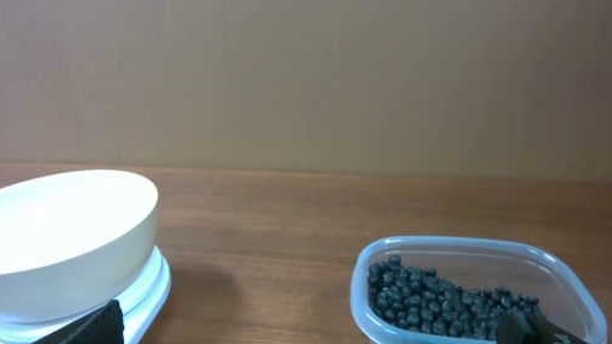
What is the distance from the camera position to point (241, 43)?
57.9 centimetres

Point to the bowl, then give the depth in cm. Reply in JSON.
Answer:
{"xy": [49, 238], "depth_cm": 38.3}

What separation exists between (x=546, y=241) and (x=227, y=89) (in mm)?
473

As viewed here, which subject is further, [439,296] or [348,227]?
[348,227]

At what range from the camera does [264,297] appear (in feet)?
1.225

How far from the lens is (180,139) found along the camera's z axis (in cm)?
66.0

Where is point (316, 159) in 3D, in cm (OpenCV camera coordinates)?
(1.7, -2.0, 63.6)

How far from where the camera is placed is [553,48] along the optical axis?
1.684 ft

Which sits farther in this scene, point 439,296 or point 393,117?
point 393,117

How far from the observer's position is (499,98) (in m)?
0.552

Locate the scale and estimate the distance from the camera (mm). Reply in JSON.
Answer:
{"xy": [146, 296], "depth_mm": 340}

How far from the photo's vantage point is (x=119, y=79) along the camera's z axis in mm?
633

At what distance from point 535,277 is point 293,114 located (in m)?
0.403

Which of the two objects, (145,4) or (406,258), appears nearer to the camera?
(406,258)

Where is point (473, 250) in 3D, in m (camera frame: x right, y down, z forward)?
(0.136, 0.063, 0.317)

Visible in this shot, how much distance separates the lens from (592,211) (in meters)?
0.495

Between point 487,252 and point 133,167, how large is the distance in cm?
57.6

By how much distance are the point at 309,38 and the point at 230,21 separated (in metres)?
0.114

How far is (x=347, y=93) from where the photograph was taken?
58.5cm
